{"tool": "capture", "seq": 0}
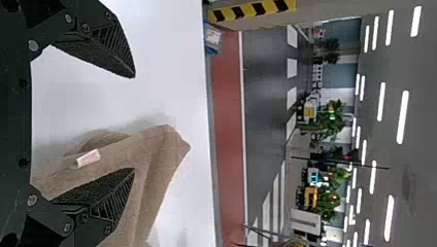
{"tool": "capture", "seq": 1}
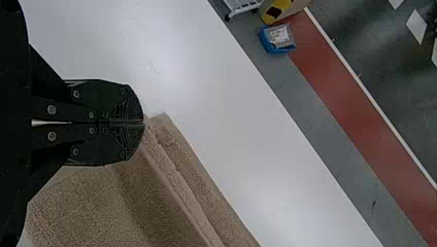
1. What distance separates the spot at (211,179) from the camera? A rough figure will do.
In camera coordinates, the spot at (211,179) has a depth of 0.3 metres.
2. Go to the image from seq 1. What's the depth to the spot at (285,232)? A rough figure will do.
Measured from the camera, the spot at (285,232) is 0.3 metres away.
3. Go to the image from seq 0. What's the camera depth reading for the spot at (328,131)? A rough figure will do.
The camera sees the spot at (328,131) at a depth of 8.3 metres.
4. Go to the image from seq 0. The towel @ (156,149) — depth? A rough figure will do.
The distance between the lens and the towel @ (156,149) is 0.4 metres.
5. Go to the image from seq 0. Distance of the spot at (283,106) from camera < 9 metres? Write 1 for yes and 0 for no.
1
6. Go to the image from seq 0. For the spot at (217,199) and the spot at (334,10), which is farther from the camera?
Comparing how far the spot at (217,199) and the spot at (334,10) are from the camera, the farther is the spot at (217,199).
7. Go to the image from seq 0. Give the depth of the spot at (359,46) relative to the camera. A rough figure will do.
The spot at (359,46) is at a depth of 12.4 metres.
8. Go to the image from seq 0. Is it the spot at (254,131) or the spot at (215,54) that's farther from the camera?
As for the spot at (254,131) and the spot at (215,54), the farther away is the spot at (254,131).
